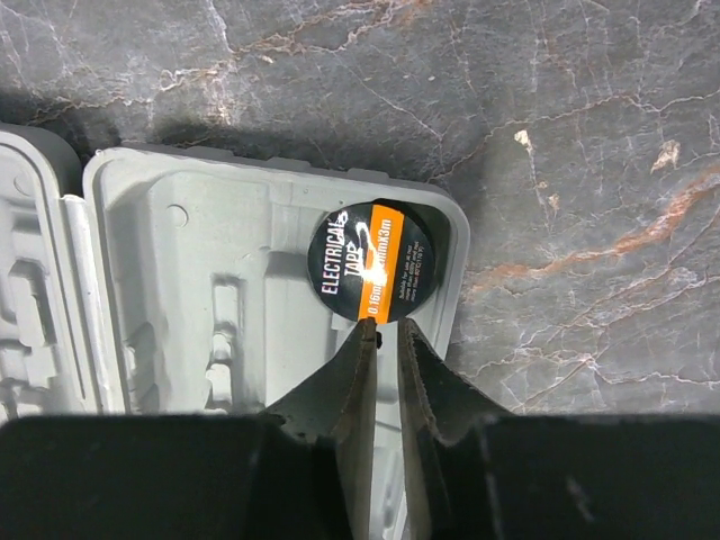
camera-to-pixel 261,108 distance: 0.161 metres
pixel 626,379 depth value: 0.193 metres
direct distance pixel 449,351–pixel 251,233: 0.090 metres
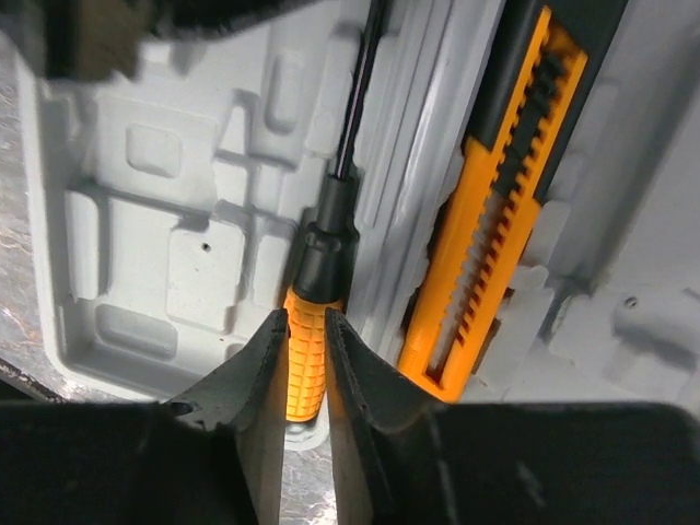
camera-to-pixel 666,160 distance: 0.129 metres
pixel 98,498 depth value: 0.029 metres
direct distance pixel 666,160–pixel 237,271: 0.128 metres
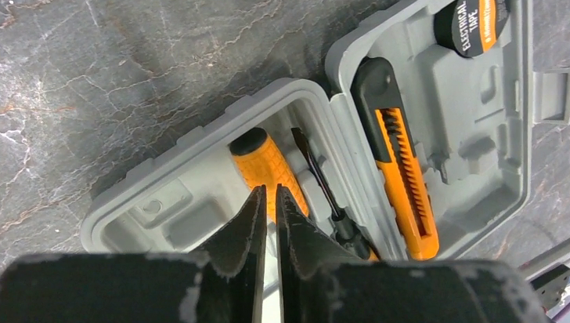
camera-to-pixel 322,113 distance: 0.152 metres
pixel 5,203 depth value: 0.137 metres
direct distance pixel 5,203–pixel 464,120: 0.244 metres
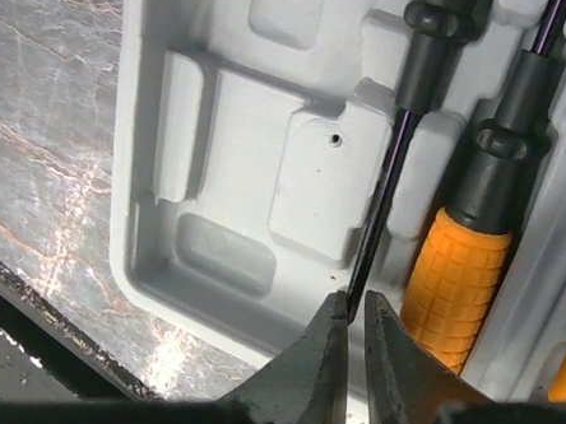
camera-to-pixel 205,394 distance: 0.221 metres
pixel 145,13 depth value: 0.148 metres
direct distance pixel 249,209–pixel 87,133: 0.073 metres
